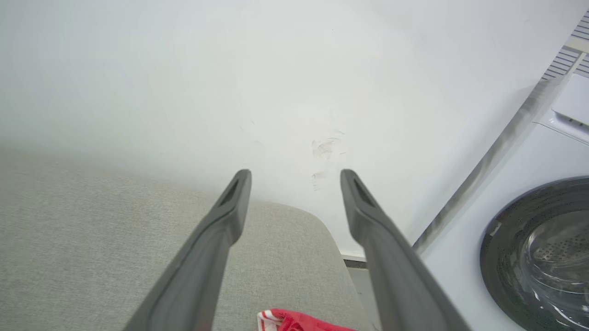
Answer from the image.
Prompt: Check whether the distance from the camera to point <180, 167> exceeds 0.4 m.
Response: Yes

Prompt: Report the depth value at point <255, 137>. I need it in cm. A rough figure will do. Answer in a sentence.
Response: Point <255, 137> appears at a camera distance of 59 cm.

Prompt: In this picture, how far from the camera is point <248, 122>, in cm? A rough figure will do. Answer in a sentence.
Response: Point <248, 122> is at a depth of 57 cm.

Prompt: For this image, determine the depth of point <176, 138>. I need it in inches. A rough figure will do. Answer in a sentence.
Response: In this image, the depth of point <176, 138> is roughly 22 in.

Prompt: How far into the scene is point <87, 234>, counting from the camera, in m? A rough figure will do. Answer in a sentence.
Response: The depth of point <87, 234> is 0.28 m.

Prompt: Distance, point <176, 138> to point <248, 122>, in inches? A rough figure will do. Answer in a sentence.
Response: The straight-line distance between point <176, 138> and point <248, 122> is 7 in.

